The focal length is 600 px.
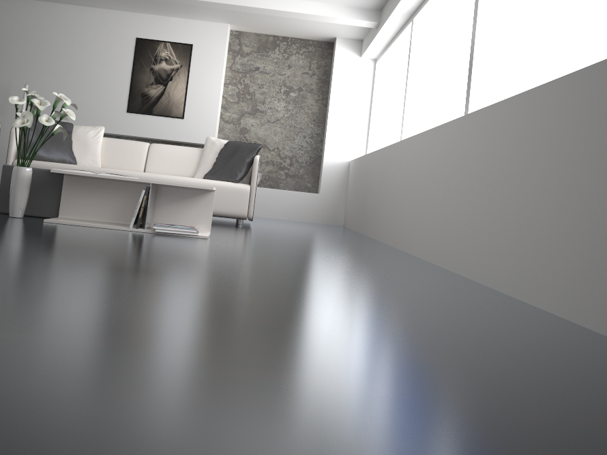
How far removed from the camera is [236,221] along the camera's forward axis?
6.08 meters

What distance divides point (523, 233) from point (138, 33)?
6560 millimetres

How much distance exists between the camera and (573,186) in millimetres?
2085

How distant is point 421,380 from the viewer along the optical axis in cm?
115

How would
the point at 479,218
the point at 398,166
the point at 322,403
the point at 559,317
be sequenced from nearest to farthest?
1. the point at 322,403
2. the point at 559,317
3. the point at 479,218
4. the point at 398,166

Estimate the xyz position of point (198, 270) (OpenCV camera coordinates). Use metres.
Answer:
(-0.39, 0.16, 2.28)

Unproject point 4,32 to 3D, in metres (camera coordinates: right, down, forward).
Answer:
(-3.89, -2.53, 7.55)

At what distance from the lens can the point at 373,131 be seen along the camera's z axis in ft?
25.8

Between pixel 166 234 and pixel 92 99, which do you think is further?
pixel 92 99

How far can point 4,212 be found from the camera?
385 cm

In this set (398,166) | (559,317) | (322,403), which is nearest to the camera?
(322,403)

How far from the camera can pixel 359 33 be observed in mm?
7504

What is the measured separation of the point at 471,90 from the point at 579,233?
209 cm

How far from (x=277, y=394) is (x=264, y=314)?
24.2 inches

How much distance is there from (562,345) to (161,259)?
60.0 inches

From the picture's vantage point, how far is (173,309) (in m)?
1.52

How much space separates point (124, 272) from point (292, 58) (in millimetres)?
6564

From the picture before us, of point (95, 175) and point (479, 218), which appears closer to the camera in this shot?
point (479, 218)

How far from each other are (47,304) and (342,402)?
80cm

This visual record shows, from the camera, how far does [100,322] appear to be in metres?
1.31

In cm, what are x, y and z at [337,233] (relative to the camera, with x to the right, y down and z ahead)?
(33, 6, 588)

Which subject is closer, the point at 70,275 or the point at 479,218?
the point at 70,275

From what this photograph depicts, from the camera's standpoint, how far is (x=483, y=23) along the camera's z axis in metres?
3.88
